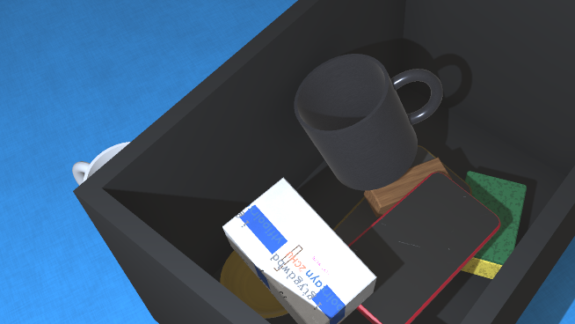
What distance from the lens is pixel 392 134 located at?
55.1cm

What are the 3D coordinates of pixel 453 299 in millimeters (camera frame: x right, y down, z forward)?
(151, 126, 618)

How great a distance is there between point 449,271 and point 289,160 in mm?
194

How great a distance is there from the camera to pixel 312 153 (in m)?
0.685

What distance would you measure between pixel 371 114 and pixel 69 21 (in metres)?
0.505

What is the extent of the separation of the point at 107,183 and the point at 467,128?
413 mm

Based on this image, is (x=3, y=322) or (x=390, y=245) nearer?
(x=390, y=245)

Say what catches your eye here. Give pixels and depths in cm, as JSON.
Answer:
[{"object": "mug", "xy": [350, 100], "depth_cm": 61.5}, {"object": "phone", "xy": [420, 249], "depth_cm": 54.4}, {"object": "box", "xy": [300, 260], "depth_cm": 47.4}]

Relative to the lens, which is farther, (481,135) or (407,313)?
(481,135)

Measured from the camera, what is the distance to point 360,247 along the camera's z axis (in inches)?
21.14

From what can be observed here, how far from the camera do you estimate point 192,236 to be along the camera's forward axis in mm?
583

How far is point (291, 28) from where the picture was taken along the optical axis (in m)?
0.532

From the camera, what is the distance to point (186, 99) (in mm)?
493

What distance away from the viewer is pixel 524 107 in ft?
2.149

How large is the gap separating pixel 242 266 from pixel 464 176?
0.809 feet

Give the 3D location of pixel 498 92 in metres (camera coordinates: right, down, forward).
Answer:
(0.210, -0.069, 0.665)

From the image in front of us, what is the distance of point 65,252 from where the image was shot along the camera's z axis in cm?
68.4
